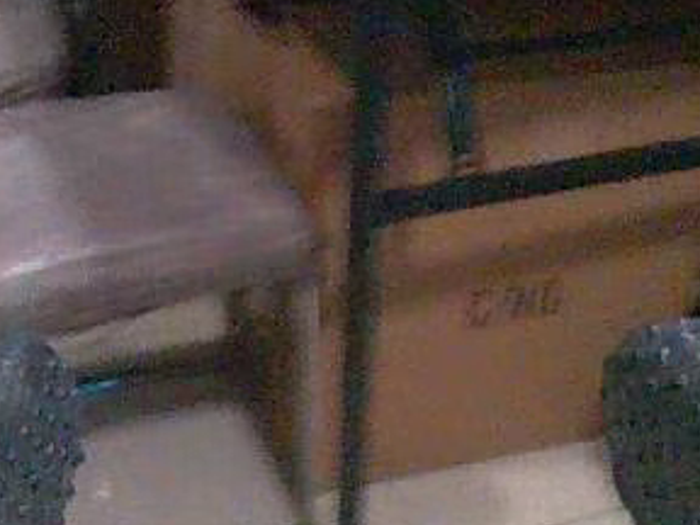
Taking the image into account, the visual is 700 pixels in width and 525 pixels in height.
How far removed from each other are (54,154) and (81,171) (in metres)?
0.056

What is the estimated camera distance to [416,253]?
1.068 meters

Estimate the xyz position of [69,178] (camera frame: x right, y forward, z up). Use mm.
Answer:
(-285, 998, 85)

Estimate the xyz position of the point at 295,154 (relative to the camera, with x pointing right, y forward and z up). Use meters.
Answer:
(-0.058, 1.041, 0.112)

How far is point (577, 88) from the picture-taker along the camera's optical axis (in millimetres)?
1019

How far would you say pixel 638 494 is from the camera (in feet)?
0.318

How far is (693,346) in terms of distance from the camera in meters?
0.092

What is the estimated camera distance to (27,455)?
0.085 meters

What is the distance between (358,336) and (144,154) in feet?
1.065

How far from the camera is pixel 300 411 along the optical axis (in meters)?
1.072

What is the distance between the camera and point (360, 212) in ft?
2.736

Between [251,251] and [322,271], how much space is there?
9.2 centimetres

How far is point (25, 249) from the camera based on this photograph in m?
0.879

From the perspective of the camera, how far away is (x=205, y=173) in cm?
100.5

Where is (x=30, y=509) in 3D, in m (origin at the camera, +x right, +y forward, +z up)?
(-0.028, 0.085, -0.022)
